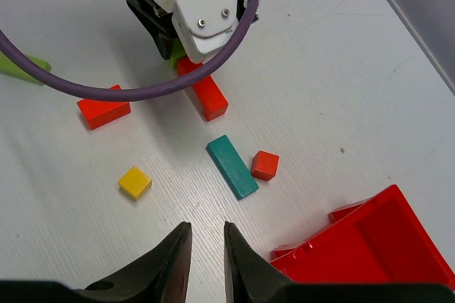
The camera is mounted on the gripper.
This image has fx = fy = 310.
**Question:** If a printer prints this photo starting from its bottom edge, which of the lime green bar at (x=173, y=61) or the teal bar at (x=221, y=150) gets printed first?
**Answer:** the teal bar

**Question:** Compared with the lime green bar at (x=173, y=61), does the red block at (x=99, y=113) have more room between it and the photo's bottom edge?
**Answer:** no

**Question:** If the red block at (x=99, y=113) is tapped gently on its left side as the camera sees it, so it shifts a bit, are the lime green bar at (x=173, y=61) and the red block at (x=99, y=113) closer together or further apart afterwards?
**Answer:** closer together

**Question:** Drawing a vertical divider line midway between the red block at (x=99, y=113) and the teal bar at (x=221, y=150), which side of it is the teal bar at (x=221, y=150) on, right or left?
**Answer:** right

